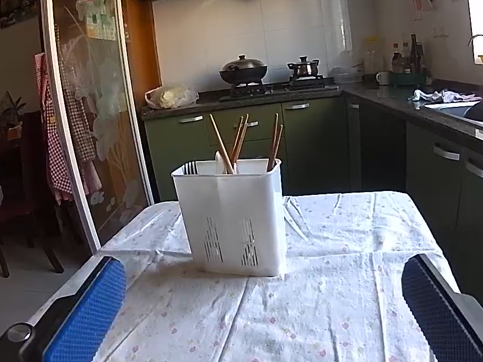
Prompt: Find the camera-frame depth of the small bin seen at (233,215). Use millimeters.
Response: 448

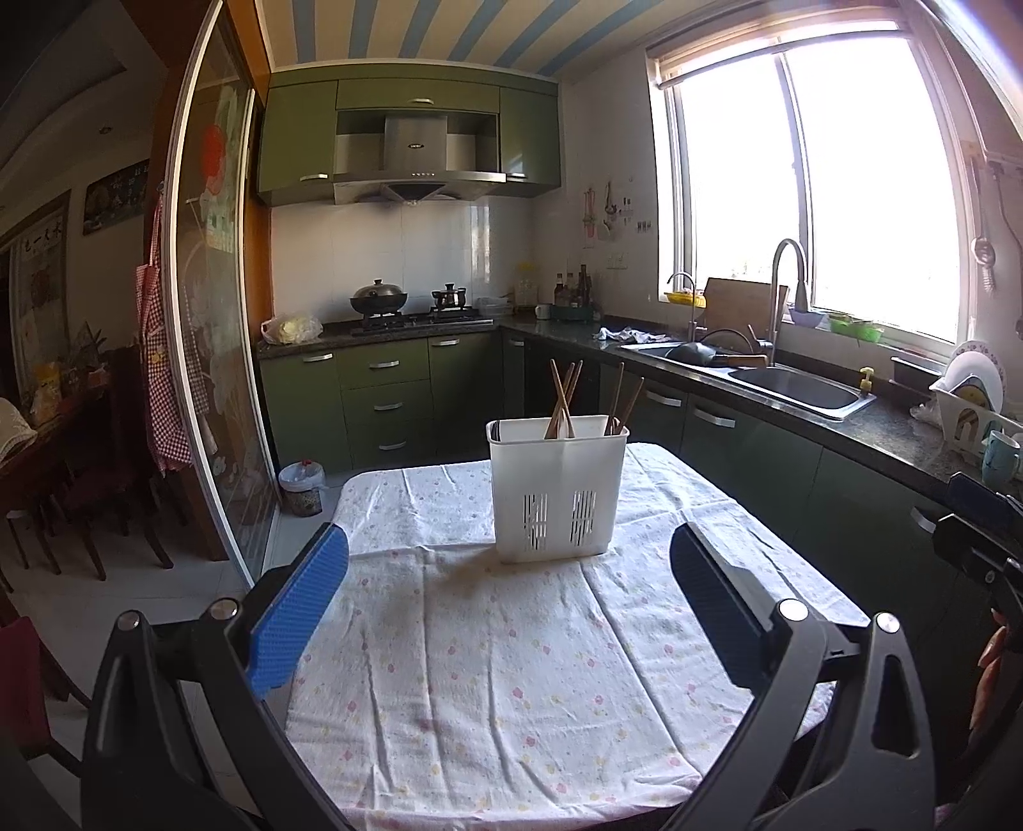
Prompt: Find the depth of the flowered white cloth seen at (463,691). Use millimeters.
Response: 274

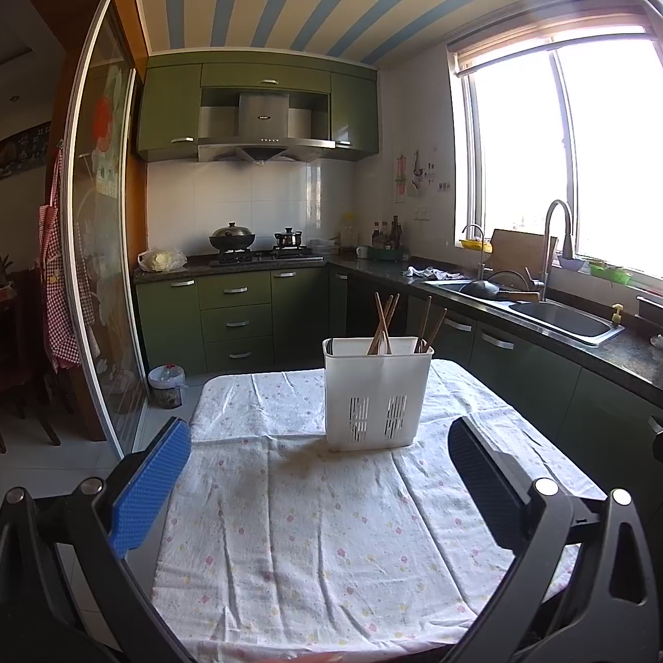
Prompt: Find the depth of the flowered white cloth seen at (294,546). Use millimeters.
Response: 285

